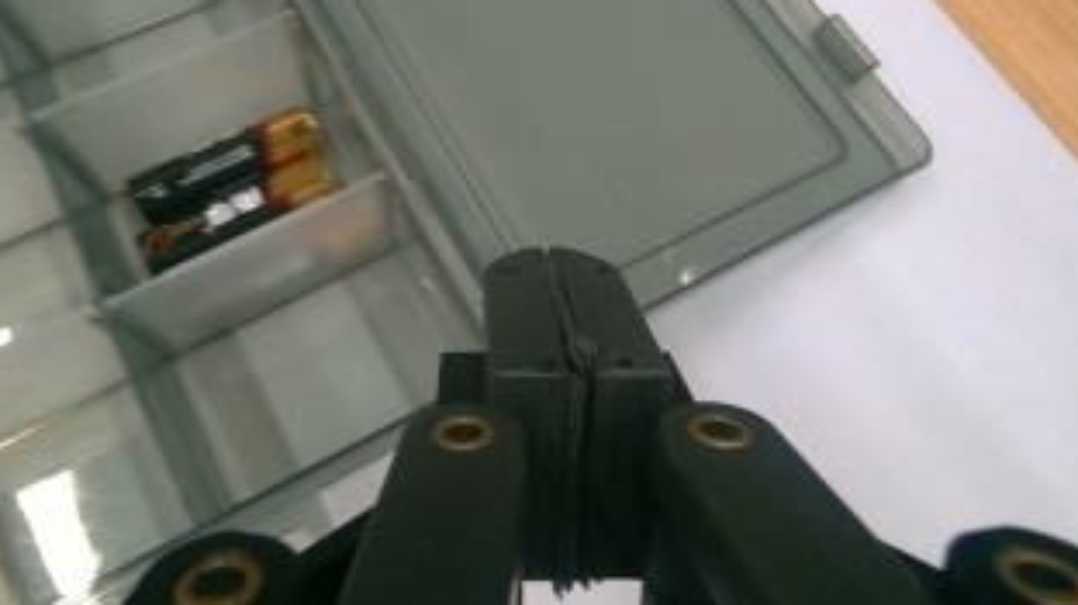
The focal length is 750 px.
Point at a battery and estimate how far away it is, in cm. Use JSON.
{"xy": [278, 140], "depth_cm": 19.4}
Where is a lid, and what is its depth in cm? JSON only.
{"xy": [640, 115], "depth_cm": 21.9}
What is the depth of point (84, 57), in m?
0.215
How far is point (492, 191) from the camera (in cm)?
20.9
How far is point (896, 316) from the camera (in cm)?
20.1
